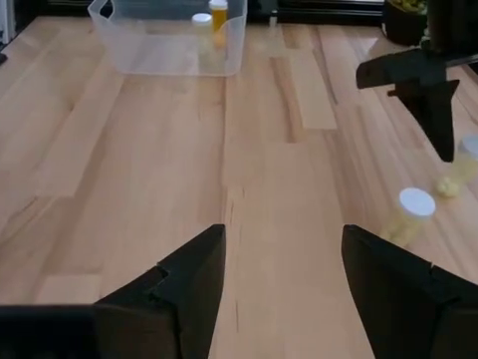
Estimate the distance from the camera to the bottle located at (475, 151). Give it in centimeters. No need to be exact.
roughly 28 centimetres

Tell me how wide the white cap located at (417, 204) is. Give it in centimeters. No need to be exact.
roughly 3 centimetres

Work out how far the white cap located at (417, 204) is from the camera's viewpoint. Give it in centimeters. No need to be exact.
roughly 23 centimetres

